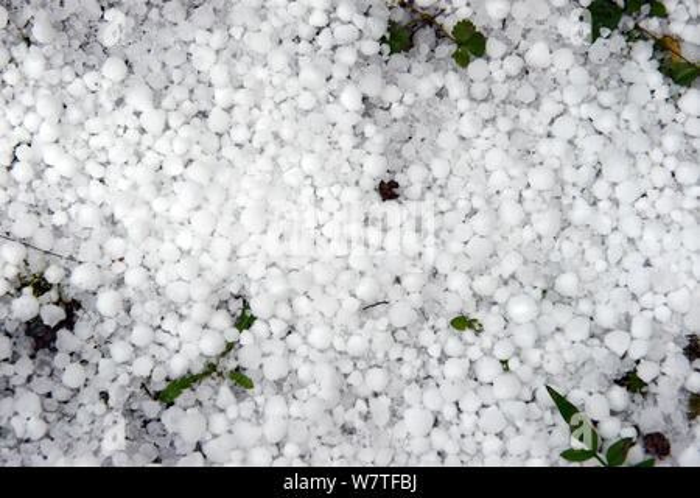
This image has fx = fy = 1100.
What's the end-to-end length of the green leaf seen at (184, 385)? A rough figure will do.
3cm

Measure how far the green sprout seen at (591, 438) and the plant stem seen at (431, 21) are from each other. A rough figure will do.
19cm

